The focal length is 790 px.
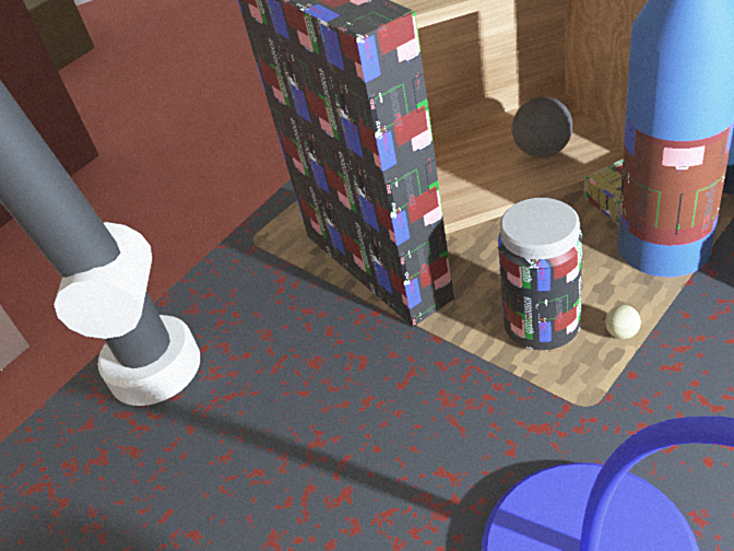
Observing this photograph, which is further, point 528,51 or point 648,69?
point 528,51

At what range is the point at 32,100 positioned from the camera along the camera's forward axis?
7.930 ft

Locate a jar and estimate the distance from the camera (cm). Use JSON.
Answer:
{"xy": [541, 272], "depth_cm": 62.8}

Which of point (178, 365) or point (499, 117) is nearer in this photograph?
point (178, 365)

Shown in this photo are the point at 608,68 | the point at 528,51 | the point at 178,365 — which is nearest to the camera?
the point at 178,365

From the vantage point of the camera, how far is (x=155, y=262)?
7.243ft

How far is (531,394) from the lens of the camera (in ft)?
2.20

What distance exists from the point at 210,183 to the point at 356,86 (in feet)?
6.32

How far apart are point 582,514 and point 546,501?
0.03 metres

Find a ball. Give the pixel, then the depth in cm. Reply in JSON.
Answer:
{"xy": [623, 321], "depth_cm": 67.4}

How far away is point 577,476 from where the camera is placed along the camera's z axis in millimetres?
587

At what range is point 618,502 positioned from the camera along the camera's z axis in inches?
22.28

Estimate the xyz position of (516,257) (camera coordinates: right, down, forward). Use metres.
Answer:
(0.121, -0.015, 0.633)

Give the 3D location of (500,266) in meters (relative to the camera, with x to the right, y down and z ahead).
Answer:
(0.113, -0.008, 0.662)

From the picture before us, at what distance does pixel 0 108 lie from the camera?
0.56 metres

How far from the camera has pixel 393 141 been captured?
2.012ft

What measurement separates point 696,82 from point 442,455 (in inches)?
13.94

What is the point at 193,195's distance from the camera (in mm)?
2413

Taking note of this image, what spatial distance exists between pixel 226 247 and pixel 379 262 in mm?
228
